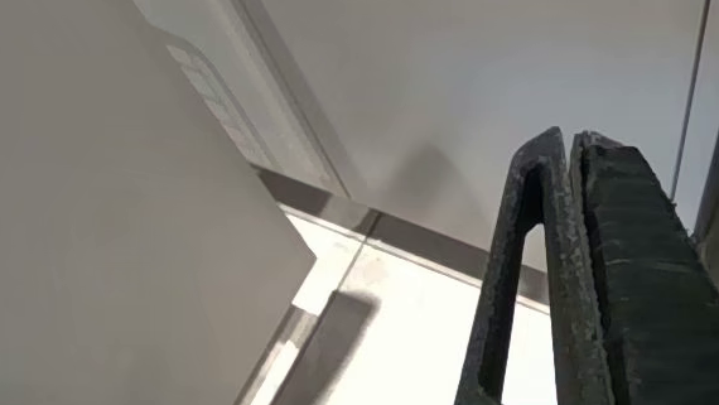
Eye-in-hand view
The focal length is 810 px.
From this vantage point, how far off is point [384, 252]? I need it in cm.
83.8
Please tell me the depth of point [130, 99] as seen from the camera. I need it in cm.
52.1
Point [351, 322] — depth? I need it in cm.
83.0
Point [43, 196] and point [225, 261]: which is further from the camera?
point [225, 261]
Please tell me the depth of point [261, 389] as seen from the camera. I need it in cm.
83.9
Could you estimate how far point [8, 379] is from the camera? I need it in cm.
52.2
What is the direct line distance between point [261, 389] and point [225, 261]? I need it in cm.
20.8
